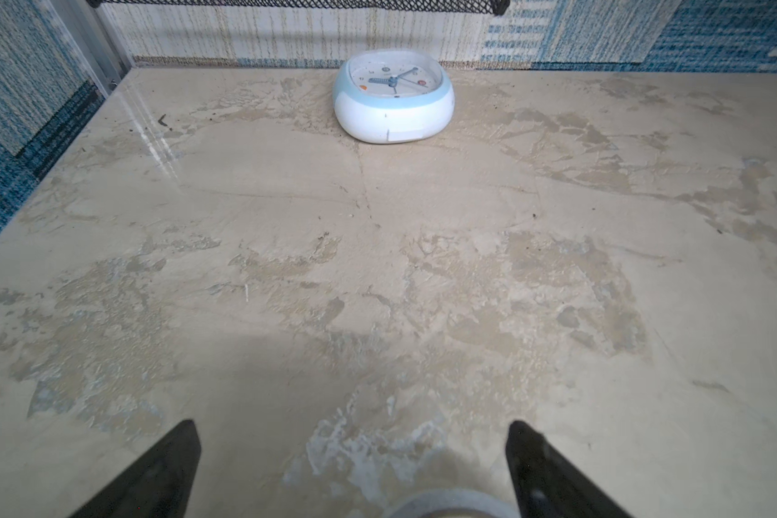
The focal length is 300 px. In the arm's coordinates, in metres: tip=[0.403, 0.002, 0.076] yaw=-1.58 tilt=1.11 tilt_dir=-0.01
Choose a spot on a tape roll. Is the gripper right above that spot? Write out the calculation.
Tape roll: at (442, 510)
Going straight down, the gripper lands at: (355, 460)
Gap right in the picture ≈ 0.035 m
Gap up in the picture ≈ -0.018 m
Picture right, in the arm's axes = (cos(yaw), sin(yaw)) = (cos(-1.58), sin(-1.58)) = (-0.009, -1.000)
Picture up, in the arm's axes = (-sin(yaw), cos(yaw)) = (1.000, -0.009)
Move = gap right × picture right + gap up × picture up = 0.035 × (-0.009, -1.000) + (-0.018) × (1.000, -0.009) = (-0.018, -0.035) m
Target = tip + move = (0.403, 0.002) + (-0.018, -0.035) = (0.385, -0.033) m
Distance to move = √((-0.018)² + (-0.035)²) = 0.039 m
Lined up (within 0.02 m)? 0.039 ≥ 0.02, so no
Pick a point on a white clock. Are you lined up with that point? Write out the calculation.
White clock: at (392, 101)
Going straight down, the gripper lands at: (355, 460)
Gap right in the picture ≈ 0.032 m
Gap up in the picture ≈ 0.230 m
Picture right, in the arm's axes = (cos(yaw), sin(yaw)) = (cos(-1.58), sin(-1.58)) = (-0.009, -1.000)
Picture up, in the arm's axes = (-sin(yaw), cos(yaw)) = (1.000, -0.009)
Move = gap right × picture right + gap up × picture up = 0.032 × (-0.009, -1.000) + 0.230 × (1.000, -0.009) = (0.230, -0.034) m
Target = tip + move = (0.403, 0.002) + (0.230, -0.034) = (0.633, -0.032) m
Distance to move = √(0.230² + (-0.034)²) = 0.232 m
Lined up (within 0.02 m)? 0.232 ≥ 0.02, so no
